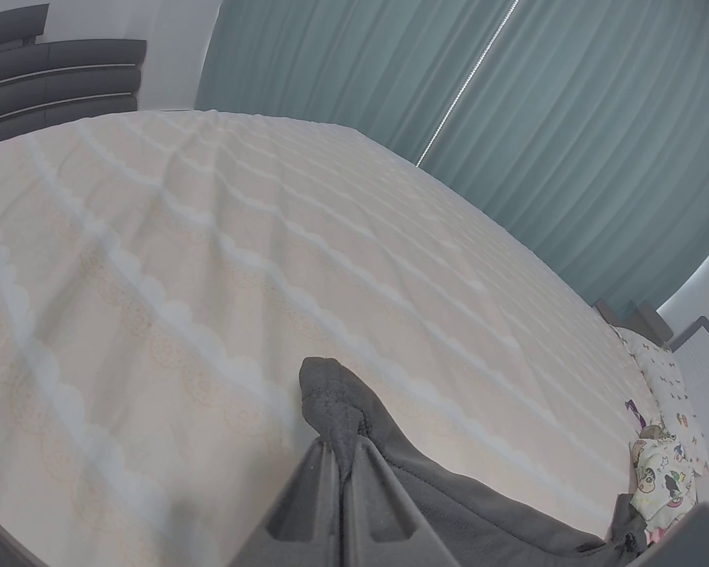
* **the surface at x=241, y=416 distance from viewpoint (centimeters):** 11.4
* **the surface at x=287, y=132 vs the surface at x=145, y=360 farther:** surface at x=287, y=132
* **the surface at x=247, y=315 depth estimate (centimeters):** 15.9
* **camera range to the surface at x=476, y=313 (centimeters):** 31.1
